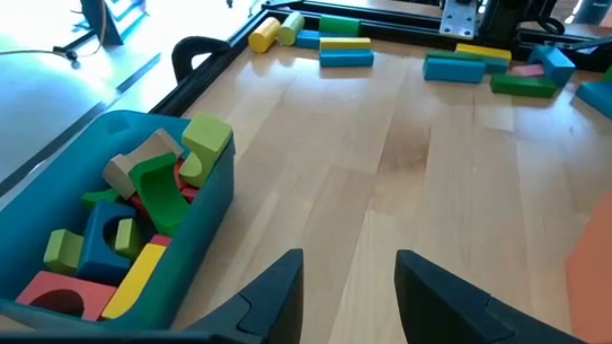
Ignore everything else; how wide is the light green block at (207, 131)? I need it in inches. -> Approx. 1.1 inches.
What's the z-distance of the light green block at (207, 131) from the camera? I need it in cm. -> Approx. 27.6 centimeters.
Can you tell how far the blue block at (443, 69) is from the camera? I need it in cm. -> Approx. 48.6 centimeters.
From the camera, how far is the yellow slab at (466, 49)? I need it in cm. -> Approx. 52.9 centimeters.
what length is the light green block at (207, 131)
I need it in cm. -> Approx. 5.4 centimeters.
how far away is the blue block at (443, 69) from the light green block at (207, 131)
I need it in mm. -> Approx. 356 millimeters.
